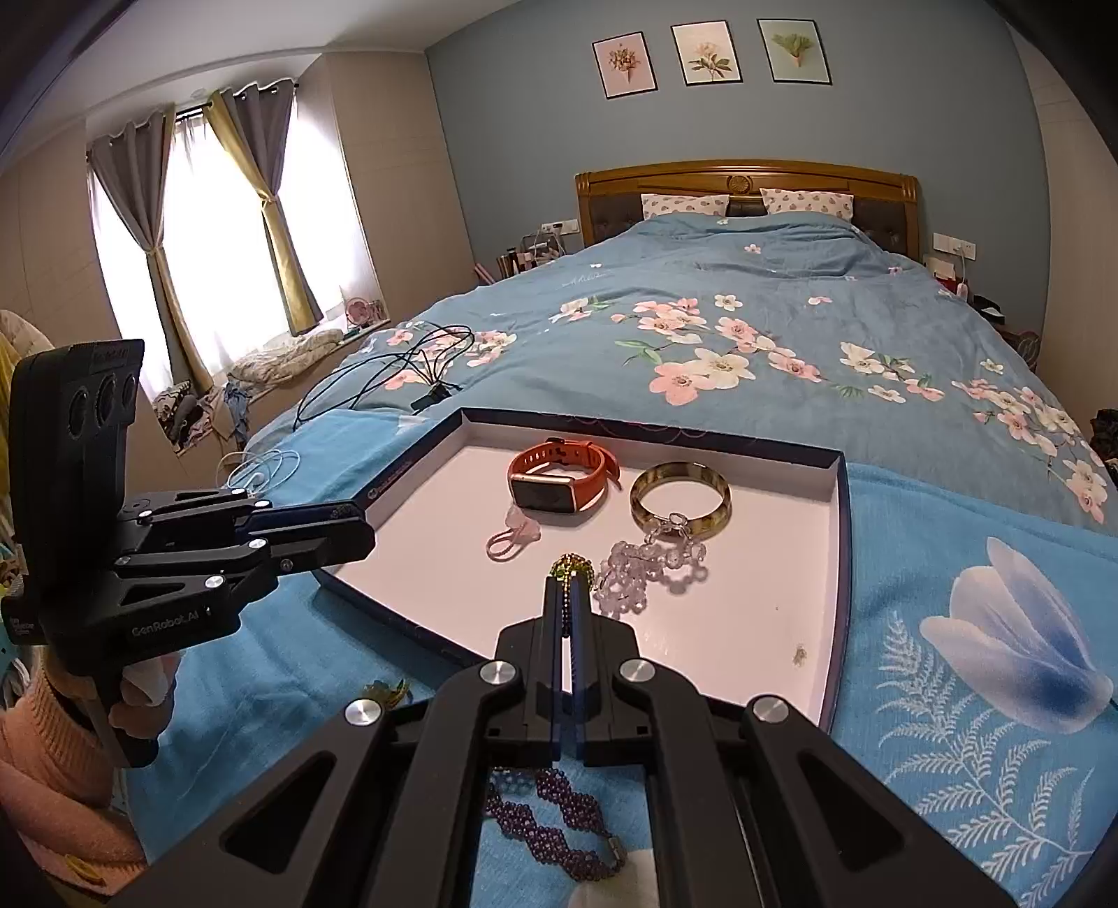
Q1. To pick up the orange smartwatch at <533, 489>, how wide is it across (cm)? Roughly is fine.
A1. Probably around 7 centimeters.

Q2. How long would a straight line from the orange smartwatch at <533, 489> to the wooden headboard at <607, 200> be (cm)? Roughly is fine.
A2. It comes to 226 centimeters.

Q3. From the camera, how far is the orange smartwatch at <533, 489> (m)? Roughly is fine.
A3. Estimated at 0.27 meters.

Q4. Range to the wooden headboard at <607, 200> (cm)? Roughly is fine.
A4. Depth: 192 centimeters.

